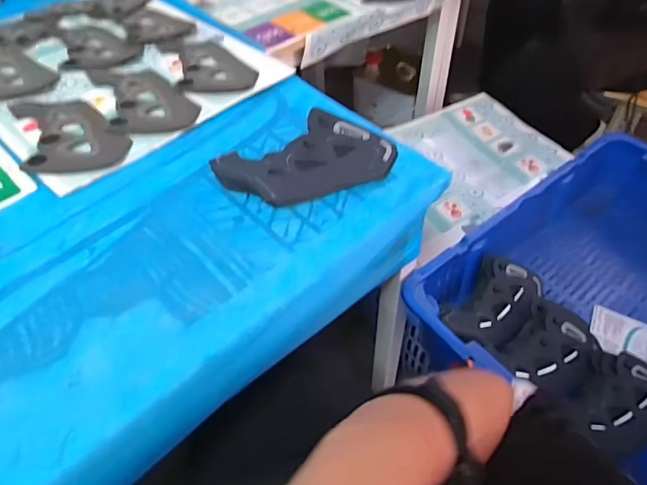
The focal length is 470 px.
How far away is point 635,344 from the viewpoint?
2.857 feet

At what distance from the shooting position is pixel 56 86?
0.745 metres

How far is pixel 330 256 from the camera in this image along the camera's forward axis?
20.41 inches

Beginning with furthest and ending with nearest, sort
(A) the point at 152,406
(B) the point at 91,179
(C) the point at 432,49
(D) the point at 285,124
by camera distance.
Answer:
(C) the point at 432,49, (D) the point at 285,124, (B) the point at 91,179, (A) the point at 152,406

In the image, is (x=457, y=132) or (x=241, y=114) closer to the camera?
(x=241, y=114)

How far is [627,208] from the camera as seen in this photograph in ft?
3.652

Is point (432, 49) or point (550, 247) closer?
point (550, 247)

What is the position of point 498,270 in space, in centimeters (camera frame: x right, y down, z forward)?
(31.4, 5.0, 83.3)

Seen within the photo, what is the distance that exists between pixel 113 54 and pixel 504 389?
0.785 metres

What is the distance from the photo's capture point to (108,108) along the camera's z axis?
704 millimetres

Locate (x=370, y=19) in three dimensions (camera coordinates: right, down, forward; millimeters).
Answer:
(98, -462, 955)

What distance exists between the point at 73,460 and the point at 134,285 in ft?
0.540

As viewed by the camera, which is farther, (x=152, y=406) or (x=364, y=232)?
(x=364, y=232)

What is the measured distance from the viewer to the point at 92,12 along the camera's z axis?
913 millimetres

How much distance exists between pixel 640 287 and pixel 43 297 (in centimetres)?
103.1

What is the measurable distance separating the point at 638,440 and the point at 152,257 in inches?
29.82

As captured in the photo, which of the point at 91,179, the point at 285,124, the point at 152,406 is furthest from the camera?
the point at 285,124

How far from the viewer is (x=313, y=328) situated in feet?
1.880

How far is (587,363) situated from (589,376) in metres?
0.026

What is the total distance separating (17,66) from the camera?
79.3 cm

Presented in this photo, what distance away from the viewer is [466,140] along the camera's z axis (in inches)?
49.13

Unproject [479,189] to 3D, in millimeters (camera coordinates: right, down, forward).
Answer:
(385, -130, 1137)

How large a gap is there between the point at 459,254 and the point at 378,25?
1.746 feet
